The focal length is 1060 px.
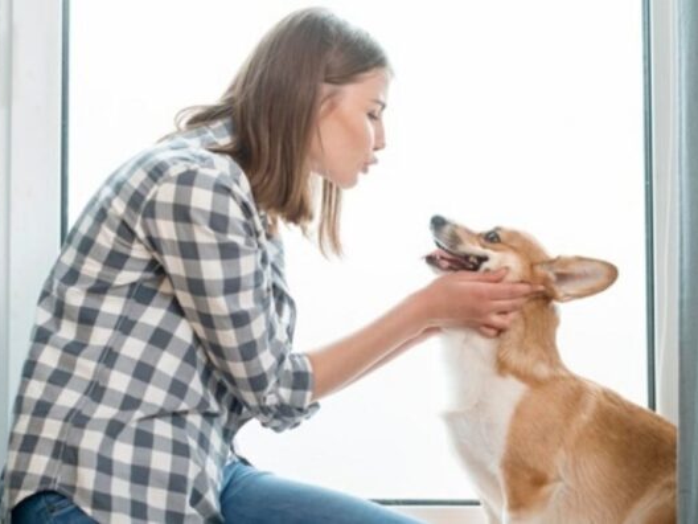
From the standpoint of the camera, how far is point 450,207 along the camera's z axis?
2.03 m

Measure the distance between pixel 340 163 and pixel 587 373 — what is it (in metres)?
0.74

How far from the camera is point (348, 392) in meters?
2.08

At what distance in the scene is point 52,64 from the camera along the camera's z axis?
200 centimetres

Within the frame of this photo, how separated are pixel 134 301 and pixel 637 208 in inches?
40.5

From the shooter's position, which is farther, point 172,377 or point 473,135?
point 473,135

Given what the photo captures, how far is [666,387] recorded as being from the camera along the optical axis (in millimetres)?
1803

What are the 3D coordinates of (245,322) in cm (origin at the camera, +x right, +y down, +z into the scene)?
(-13, 8, 134)

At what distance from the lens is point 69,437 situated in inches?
52.7

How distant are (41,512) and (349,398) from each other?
84cm

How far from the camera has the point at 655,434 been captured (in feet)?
5.01

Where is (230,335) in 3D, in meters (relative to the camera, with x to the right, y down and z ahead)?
(-0.15, 0.09, 1.34)

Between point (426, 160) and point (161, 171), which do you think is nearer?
point (161, 171)

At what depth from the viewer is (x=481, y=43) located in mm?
2031

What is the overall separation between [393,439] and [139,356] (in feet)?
2.74

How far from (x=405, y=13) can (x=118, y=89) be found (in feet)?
1.94

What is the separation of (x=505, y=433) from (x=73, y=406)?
1.95ft

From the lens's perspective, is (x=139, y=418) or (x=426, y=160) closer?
(x=139, y=418)

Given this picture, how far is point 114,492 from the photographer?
1.32 m

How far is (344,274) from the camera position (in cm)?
207

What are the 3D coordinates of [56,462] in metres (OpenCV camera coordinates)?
(-0.37, 0.26, 1.34)
